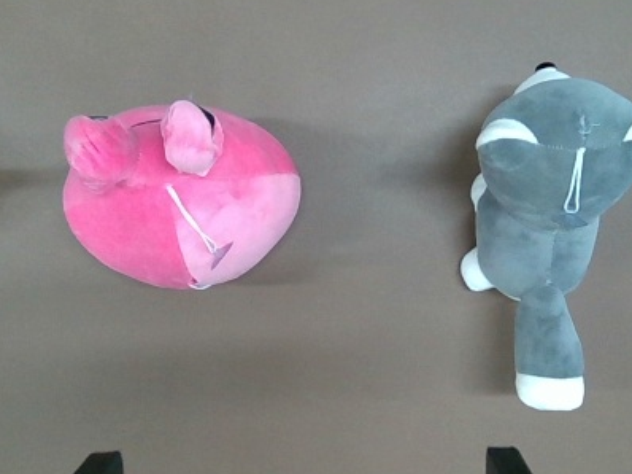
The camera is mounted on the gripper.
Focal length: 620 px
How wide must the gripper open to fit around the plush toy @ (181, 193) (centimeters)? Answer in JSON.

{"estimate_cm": 18.1}

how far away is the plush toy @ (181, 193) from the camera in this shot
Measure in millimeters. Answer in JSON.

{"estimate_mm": 424}

